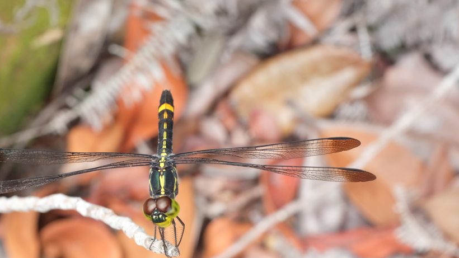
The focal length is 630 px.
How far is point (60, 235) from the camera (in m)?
0.12
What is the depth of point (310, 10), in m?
0.13
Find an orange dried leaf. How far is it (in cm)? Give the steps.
Pixel: (300, 84)
Edge pixels: (233, 105), (368, 62)
Apparent size = √((368 − 233)² + (105 − 62)²) = 142 px
True size ≈ 2.8 cm
Distance = focal length × true size / apparent size = 630 × 2.8 / 142 = 12.4 cm
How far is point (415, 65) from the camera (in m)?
0.13
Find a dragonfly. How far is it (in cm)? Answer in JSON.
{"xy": [168, 168], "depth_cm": 9.9}
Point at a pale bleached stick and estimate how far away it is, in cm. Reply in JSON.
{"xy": [368, 153], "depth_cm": 11.5}
